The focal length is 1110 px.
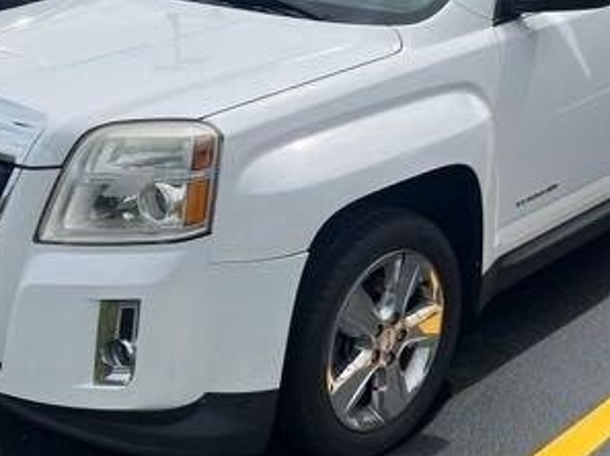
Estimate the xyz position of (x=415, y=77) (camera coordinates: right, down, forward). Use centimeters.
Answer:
(33, -44, 326)

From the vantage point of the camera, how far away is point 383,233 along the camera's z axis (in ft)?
10.3

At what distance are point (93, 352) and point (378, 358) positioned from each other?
0.92 m

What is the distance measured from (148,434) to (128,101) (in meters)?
0.86

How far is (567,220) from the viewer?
4135 mm

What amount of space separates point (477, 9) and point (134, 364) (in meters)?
1.60

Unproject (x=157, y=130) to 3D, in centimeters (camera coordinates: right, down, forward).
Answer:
(-37, -25, 279)

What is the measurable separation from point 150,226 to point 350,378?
0.83 meters

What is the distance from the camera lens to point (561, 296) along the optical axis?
4649 mm

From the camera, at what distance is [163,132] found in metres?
2.79

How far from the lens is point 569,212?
413cm

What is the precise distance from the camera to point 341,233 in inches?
122

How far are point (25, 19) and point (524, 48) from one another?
1.69 metres

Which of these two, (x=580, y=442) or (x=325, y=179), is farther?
(x=580, y=442)

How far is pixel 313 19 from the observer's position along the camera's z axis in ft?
11.5

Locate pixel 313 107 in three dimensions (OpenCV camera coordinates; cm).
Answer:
(2, -32, 296)

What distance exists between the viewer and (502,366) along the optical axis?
4.07 m

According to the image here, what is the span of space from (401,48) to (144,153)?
0.92 metres

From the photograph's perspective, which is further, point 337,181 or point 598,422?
point 598,422

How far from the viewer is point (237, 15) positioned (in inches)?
143
